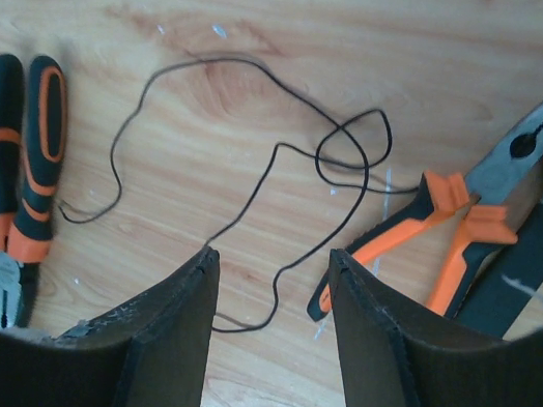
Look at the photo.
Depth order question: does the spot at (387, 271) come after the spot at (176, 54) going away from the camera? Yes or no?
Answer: No.
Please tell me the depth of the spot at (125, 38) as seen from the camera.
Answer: I'd say 0.254 m.
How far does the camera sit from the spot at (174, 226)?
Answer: 0.242 m or so.
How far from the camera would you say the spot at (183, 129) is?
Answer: About 0.240 m.
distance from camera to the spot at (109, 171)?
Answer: About 0.259 m.
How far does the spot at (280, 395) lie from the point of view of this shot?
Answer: The spot at (280, 395) sits about 0.220 m away.
